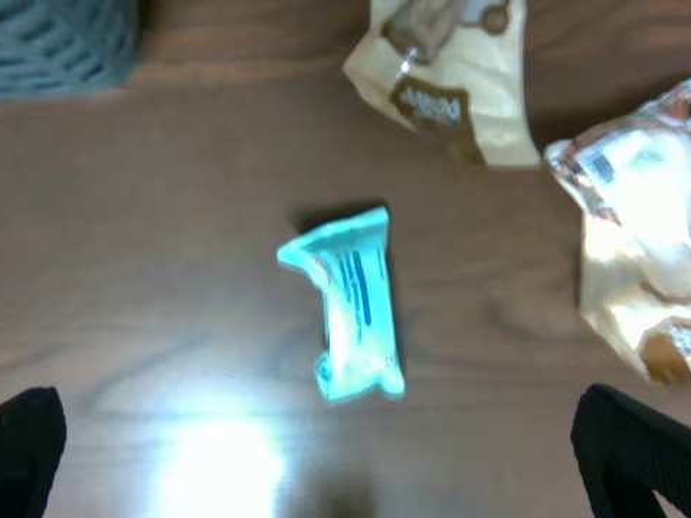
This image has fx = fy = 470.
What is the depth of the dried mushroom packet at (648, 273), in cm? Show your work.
True size ≈ 18.5 cm
Edge pixels: (626, 116), (665, 384)
Apparent size = √((665 − 626)² + (384 − 116)²) = 271 px
Depth = focal length × true size / apparent size = 470 × 18.5 / 271 = 32.1 cm
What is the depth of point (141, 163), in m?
0.35
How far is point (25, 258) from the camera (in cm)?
34.4
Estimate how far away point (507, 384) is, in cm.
35.6
